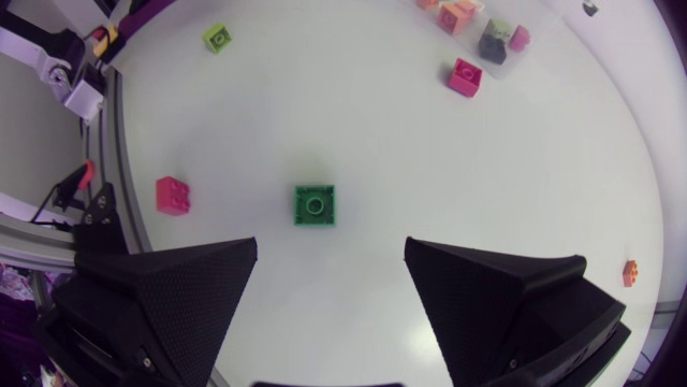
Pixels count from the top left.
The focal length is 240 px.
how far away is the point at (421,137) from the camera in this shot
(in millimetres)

Depth: 218 mm.

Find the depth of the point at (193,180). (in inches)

Roughly 8.8 in from the viewpoint.

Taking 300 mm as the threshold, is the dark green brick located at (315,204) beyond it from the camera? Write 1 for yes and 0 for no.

0

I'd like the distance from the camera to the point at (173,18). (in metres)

That's 0.330 m.

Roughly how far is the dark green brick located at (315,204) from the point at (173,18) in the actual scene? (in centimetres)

About 48.3 cm.

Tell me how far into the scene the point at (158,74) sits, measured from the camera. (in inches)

The camera is 11.0 in from the point at (158,74).

